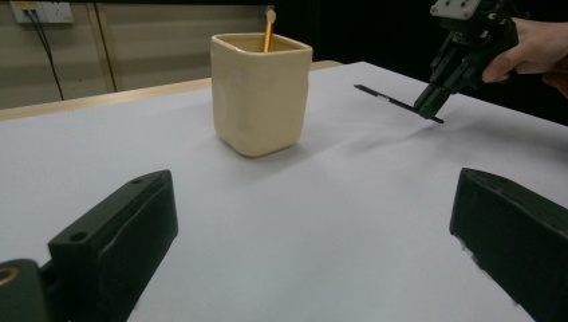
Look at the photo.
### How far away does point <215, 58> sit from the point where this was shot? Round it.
28cm

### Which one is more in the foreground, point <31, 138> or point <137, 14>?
Point <31, 138>

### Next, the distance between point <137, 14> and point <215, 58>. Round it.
128cm

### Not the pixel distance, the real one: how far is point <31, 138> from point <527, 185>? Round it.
54cm

